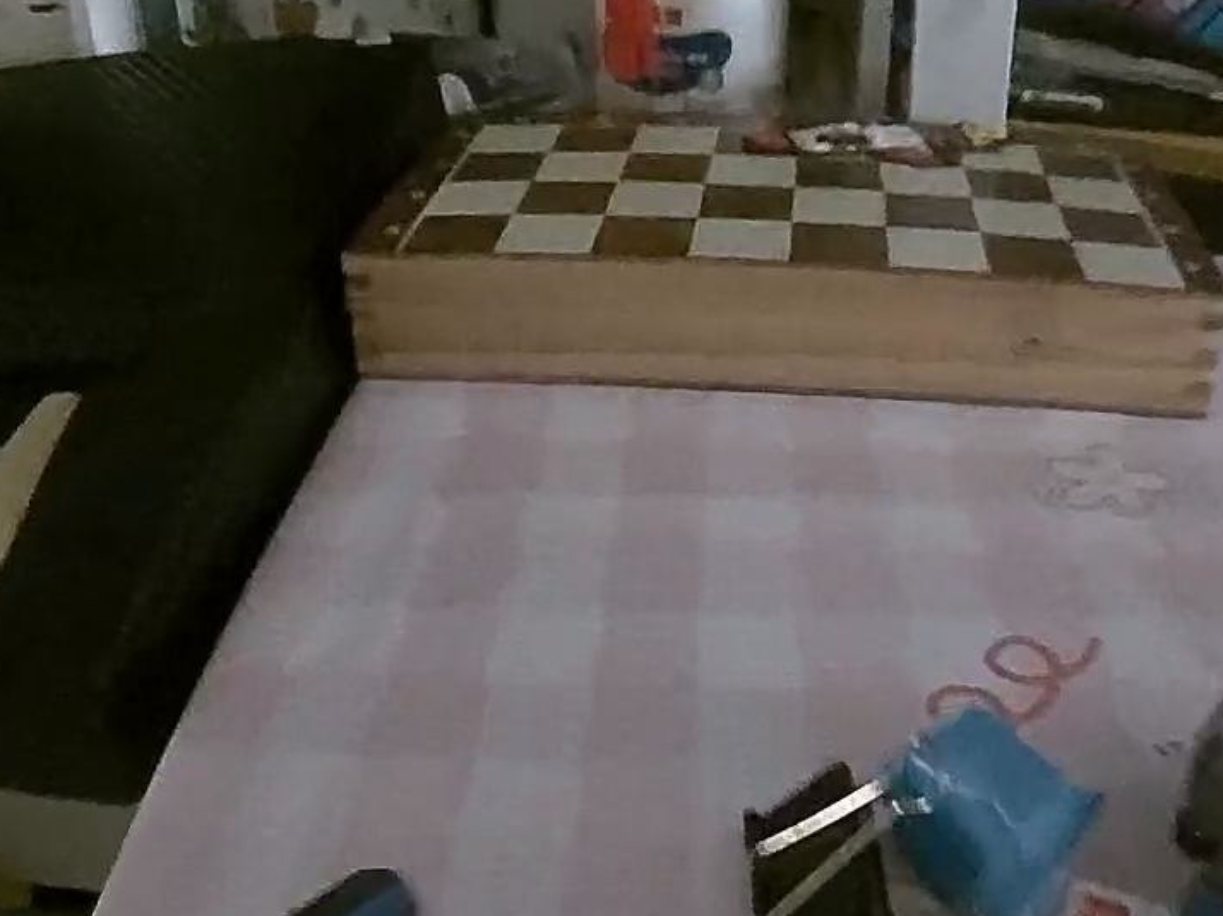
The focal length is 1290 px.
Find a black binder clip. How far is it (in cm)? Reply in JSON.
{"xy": [823, 899], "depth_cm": 24.7}
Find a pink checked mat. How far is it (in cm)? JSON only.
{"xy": [668, 557], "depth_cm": 34.3}
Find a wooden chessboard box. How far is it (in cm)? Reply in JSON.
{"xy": [788, 266], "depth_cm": 38.4}
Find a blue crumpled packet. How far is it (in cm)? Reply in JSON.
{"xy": [994, 822], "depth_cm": 24.8}
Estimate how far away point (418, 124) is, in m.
0.48
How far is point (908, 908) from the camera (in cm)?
25.6
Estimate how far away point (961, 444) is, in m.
0.39
